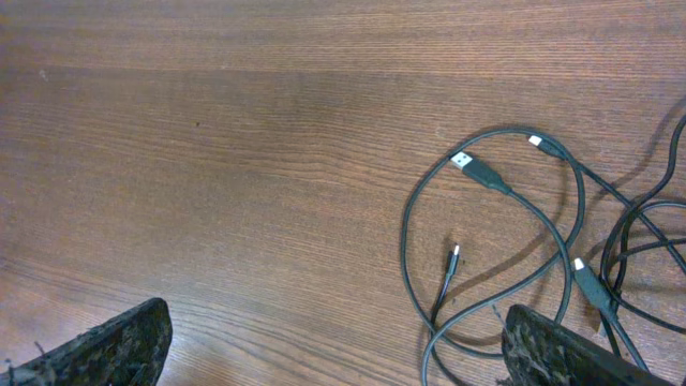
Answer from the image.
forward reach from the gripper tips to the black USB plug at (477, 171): 0.18 m
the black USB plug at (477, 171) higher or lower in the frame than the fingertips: higher
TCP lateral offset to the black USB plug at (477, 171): 0.11 m right
